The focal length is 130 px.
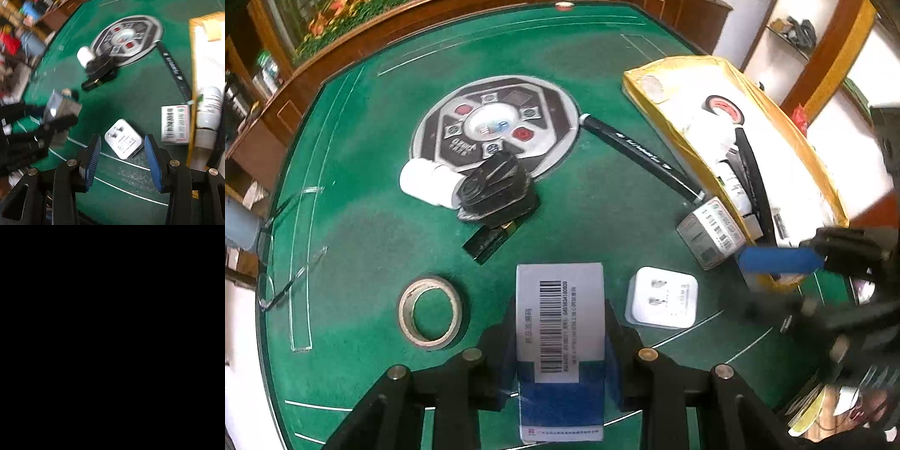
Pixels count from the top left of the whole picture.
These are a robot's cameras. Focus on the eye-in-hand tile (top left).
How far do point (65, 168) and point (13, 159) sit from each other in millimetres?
59

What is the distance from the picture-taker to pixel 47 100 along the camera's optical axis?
1.167 ft

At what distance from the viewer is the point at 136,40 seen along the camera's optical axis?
26.3cm

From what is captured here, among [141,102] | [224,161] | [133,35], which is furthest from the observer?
[133,35]

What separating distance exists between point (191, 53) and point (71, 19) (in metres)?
0.61

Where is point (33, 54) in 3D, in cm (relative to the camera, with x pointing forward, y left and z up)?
(103.2, 76.6, 53.5)

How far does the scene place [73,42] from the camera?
403mm

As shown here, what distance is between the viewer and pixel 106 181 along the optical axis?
0.644 feet

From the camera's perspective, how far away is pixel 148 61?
231mm

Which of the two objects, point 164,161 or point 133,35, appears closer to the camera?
point 164,161

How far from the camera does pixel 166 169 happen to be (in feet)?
0.24

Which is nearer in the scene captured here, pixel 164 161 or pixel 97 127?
pixel 164 161

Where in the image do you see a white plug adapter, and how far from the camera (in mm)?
(123, 138), 180 mm

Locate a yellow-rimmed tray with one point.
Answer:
(195,67)

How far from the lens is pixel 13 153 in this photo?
0.09 metres

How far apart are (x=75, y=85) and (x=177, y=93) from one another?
0.23m

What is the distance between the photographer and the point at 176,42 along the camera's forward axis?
214mm

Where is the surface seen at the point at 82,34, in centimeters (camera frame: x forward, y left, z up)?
(39.7, 10.6, 26.5)

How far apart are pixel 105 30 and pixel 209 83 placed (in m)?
0.32
